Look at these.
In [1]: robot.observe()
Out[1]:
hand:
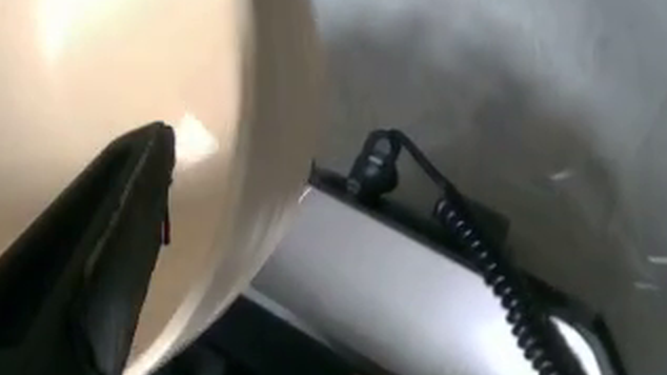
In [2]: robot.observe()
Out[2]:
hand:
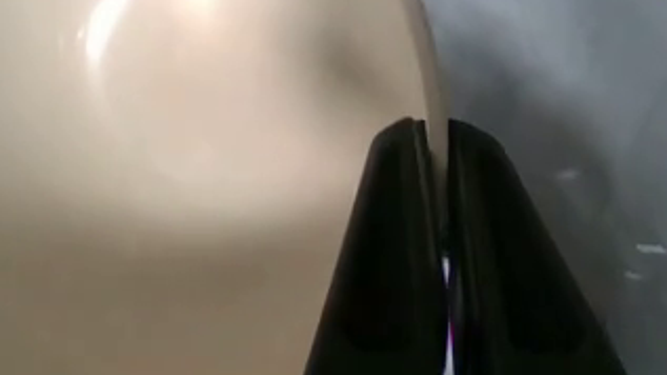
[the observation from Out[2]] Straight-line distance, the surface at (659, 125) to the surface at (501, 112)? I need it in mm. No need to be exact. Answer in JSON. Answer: {"result_mm": 140}
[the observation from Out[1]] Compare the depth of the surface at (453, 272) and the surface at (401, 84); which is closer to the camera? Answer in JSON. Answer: {"result": "surface at (453, 272)"}
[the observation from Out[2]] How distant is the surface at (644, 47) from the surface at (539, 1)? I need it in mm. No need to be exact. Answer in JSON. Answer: {"result_mm": 102}
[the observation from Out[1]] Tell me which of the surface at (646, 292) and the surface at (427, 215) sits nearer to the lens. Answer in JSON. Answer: {"result": "surface at (427, 215)"}
